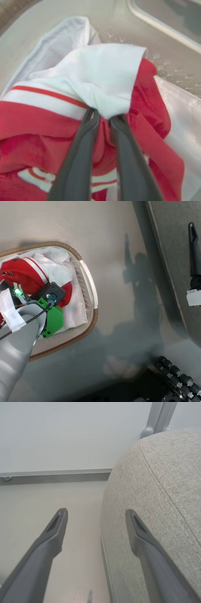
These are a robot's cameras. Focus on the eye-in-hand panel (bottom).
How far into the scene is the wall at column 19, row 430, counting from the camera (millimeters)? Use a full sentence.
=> The wall at column 19, row 430 appears at a camera distance of 428 mm.
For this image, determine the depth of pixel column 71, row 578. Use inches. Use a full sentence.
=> The camera sees pixel column 71, row 578 at a depth of 15.3 in.
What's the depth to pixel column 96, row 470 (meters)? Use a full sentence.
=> In this image, the depth of pixel column 96, row 470 is roughly 0.591 m.
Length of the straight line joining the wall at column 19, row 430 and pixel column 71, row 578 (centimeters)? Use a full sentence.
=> In the real scene, the wall at column 19, row 430 and pixel column 71, row 578 are separated by 46.5 cm, point to point.
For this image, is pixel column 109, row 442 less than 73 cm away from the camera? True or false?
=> true
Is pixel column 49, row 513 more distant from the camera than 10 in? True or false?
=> true
